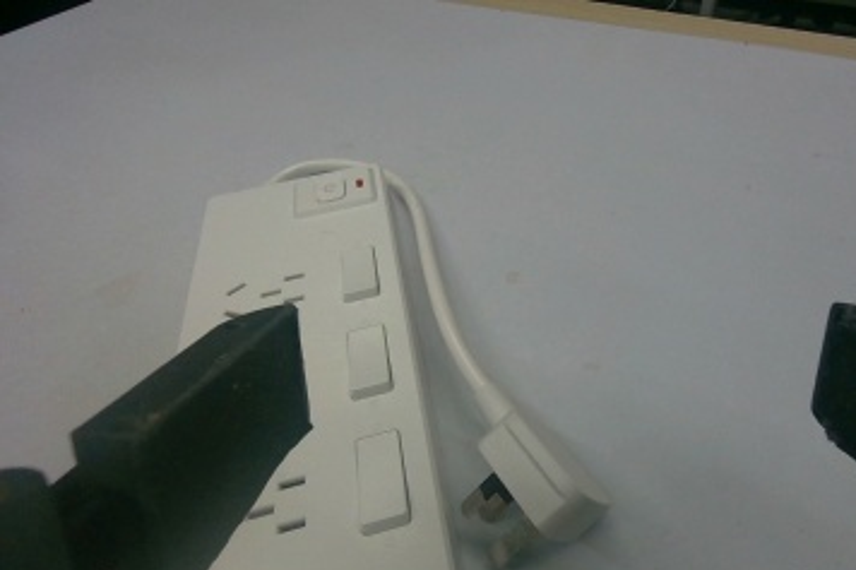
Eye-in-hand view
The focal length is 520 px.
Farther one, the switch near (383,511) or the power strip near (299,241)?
The power strip.
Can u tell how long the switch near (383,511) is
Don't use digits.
One inch.
